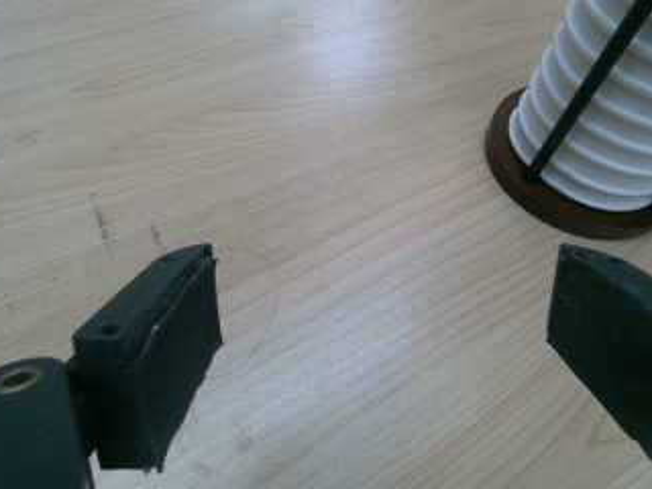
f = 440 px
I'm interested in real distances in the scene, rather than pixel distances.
point (237, 164) to point (115, 98) dist: 87 mm
range to point (74, 265): 198 mm
spatial distance point (74, 265) to point (337, 257): 117 mm
point (237, 164) z distance from camera: 234 mm
range point (400, 149) to point (430, 31): 118 mm
distant one of point (115, 98), point (483, 455): Point (115, 98)
